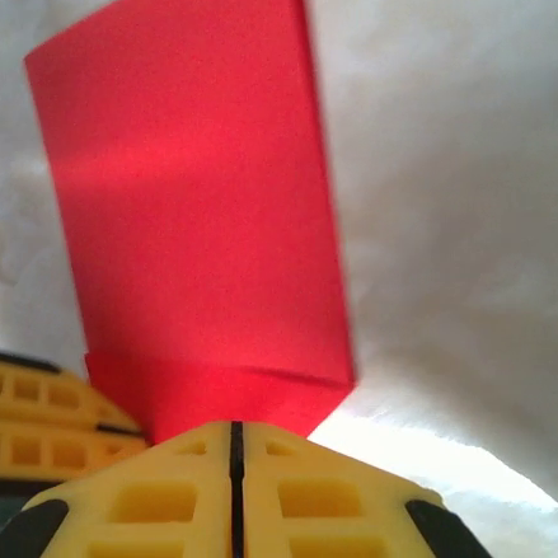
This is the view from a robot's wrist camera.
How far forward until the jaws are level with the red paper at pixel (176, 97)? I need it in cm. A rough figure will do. Close to 7 cm.
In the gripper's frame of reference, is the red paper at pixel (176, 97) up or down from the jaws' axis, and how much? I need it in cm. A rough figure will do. Move the gripper 5 cm up.
